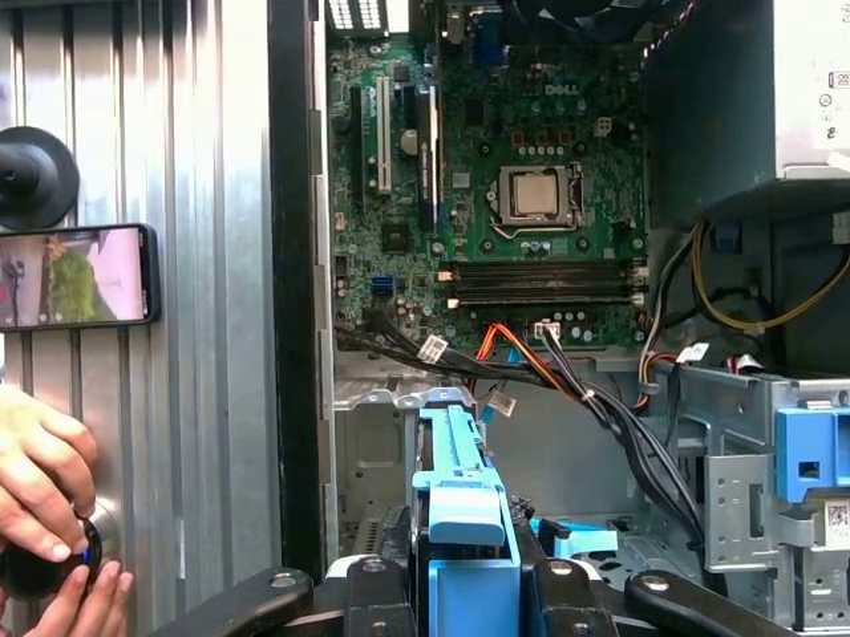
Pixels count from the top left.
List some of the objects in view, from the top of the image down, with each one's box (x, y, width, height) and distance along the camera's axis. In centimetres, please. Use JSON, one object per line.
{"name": "green computer motherboard", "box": [328, 24, 319, 325], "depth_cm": 40.5}
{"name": "blue plastic latch", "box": [711, 223, 31, 32], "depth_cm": 42.2}
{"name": "black smartphone", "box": [0, 224, 161, 108], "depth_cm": 40.7}
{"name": "black cable bundle", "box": [661, 280, 116, 50], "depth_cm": 41.9}
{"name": "black cable bundle", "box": [335, 322, 215, 66], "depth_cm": 34.3}
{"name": "black cable bundle", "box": [543, 332, 183, 264], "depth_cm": 32.2}
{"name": "blue plastic latch", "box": [413, 406, 93, 141], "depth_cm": 13.9}
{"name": "blue plastic latch", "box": [776, 409, 74, 94], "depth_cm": 25.8}
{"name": "blue plastic latch", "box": [531, 519, 88, 40], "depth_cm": 22.1}

